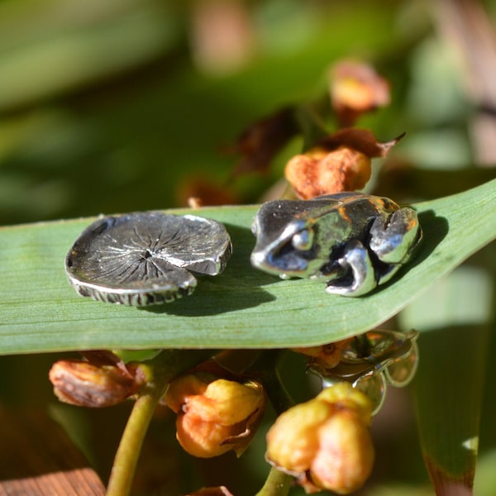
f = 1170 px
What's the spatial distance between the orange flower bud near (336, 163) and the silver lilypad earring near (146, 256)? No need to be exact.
14 mm

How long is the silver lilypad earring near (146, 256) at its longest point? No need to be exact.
10 mm

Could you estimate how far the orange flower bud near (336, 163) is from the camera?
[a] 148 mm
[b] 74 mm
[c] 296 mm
b

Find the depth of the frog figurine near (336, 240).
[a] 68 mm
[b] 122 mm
a

